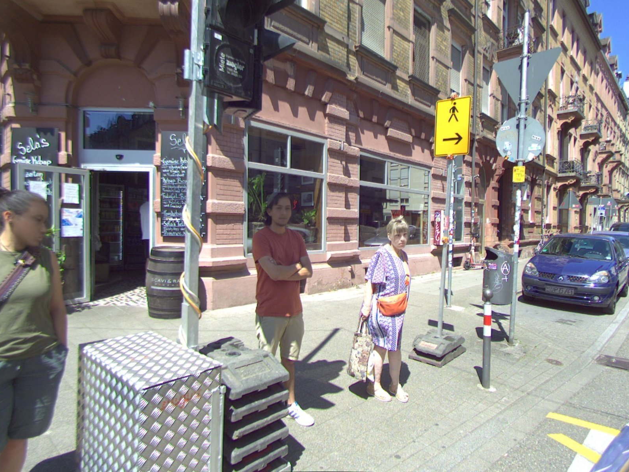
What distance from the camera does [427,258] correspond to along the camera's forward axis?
1115cm

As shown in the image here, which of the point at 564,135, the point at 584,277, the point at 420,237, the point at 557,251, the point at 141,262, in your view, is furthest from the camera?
the point at 564,135

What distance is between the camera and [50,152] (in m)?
6.11

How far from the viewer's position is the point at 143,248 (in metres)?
5.70

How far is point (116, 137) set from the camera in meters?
10.5

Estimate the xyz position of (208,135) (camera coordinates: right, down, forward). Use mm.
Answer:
(-1669, -1520, 6190)

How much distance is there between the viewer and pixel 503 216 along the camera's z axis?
1511cm

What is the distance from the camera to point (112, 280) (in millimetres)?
7898

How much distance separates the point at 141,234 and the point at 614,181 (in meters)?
37.8

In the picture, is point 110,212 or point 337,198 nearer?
point 337,198

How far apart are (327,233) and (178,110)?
245 inches

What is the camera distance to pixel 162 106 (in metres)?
2.02

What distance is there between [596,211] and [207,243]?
106ft

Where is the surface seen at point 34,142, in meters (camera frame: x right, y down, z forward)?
(-4.29, -1.38, 6.09)

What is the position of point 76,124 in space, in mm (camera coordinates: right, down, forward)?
(-3930, -1778, 6544)

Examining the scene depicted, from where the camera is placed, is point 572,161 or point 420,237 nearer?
point 420,237

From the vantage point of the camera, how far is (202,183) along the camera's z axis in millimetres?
6154

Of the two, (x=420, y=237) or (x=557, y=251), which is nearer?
(x=557, y=251)

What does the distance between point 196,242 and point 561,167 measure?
2267cm

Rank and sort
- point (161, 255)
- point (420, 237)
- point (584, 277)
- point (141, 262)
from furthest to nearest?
point (420, 237) → point (584, 277) → point (141, 262) → point (161, 255)

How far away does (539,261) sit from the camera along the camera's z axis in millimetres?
7630

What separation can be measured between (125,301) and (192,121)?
5.16m

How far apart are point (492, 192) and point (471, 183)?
7.15 feet
